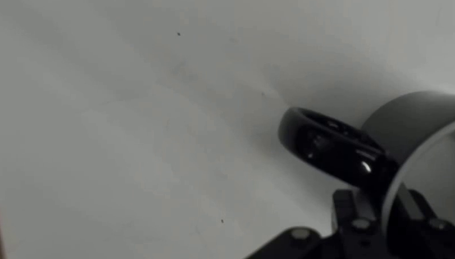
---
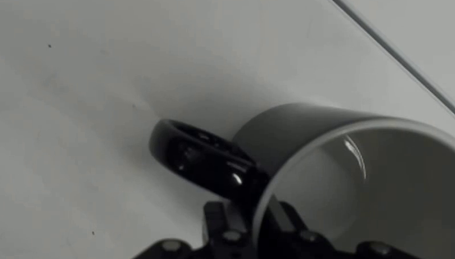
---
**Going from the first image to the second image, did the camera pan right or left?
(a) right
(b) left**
a

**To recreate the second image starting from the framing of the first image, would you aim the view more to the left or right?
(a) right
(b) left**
a

